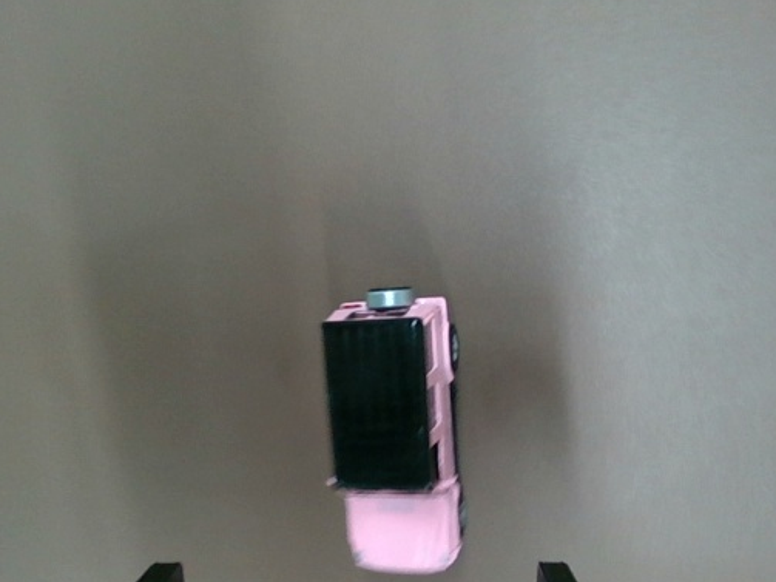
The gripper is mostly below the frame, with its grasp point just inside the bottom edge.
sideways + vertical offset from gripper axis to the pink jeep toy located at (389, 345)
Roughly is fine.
1 centimetre right / 6 centimetres up
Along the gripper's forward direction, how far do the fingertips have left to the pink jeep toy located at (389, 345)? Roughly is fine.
about 5 centimetres
